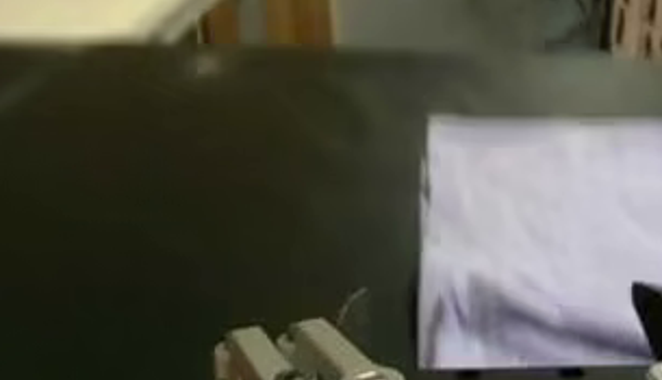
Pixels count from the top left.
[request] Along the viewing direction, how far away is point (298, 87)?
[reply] About 53.9 cm.
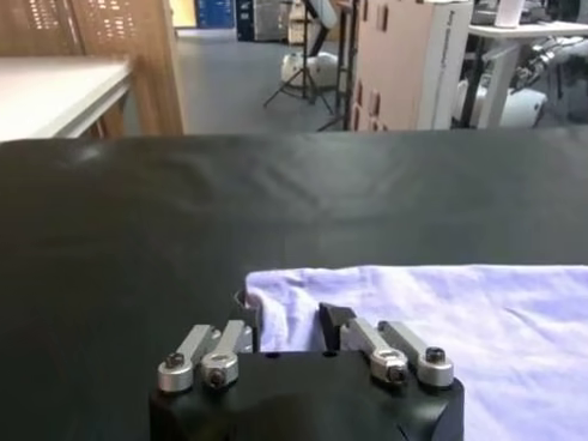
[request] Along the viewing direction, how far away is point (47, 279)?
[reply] About 25.3 cm.
